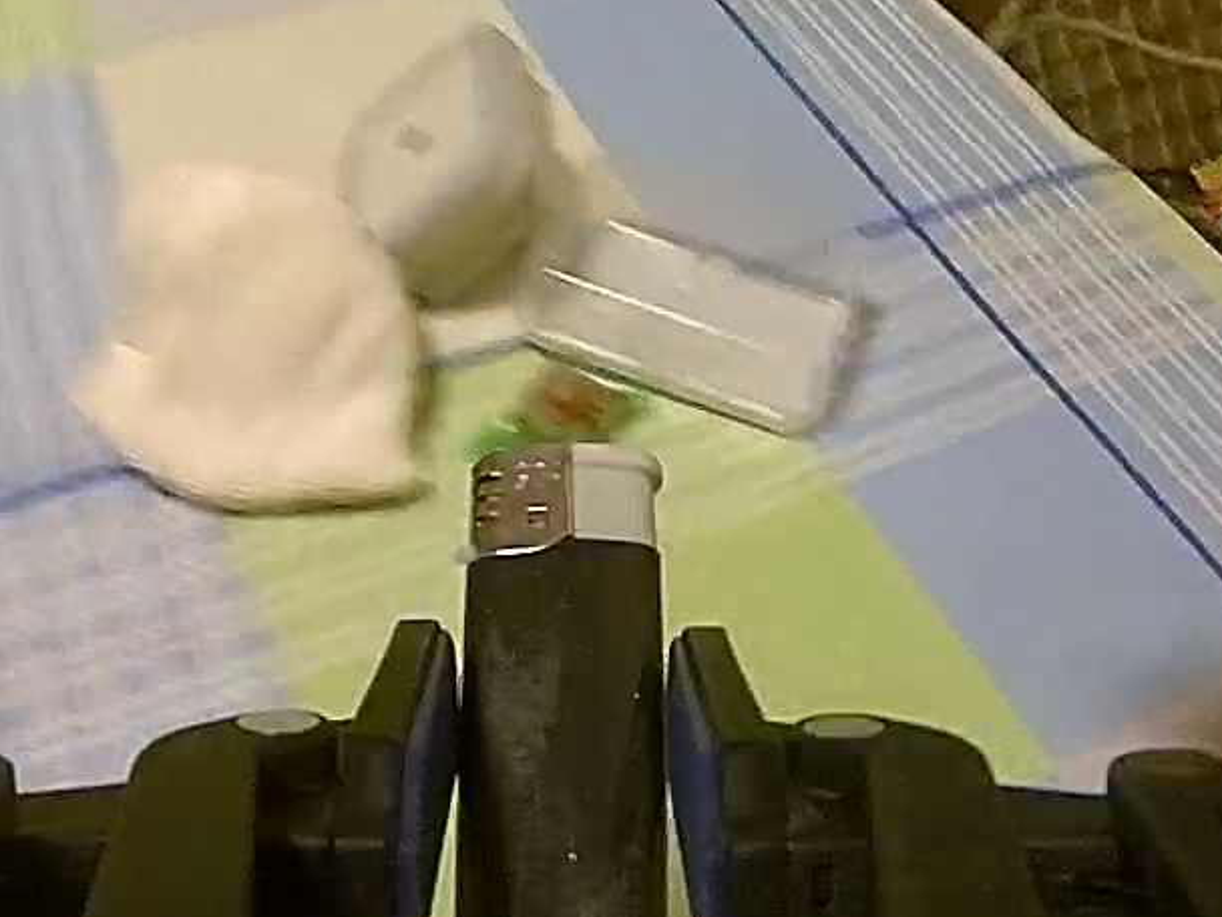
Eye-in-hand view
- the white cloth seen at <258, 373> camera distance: 0.365 meters
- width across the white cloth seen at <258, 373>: 0.078 meters
